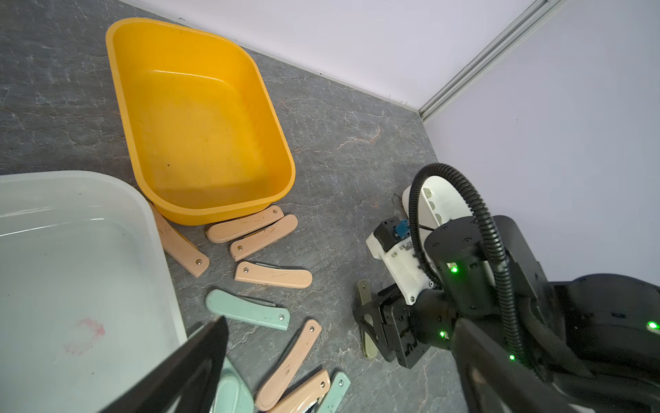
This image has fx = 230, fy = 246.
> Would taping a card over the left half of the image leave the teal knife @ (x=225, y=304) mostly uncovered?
no
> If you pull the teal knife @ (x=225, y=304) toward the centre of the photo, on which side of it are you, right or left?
right
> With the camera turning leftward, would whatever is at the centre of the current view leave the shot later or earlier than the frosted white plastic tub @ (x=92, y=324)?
earlier
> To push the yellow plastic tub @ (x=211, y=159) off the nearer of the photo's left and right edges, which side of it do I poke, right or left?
right
